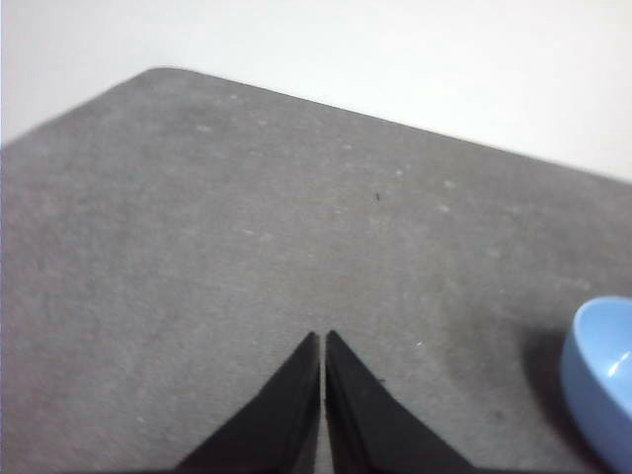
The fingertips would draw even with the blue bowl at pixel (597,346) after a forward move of 15 centimeters.
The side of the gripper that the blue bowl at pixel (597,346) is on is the right.
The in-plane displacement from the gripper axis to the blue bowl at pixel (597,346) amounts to 18 centimeters right and 10 centimeters down.
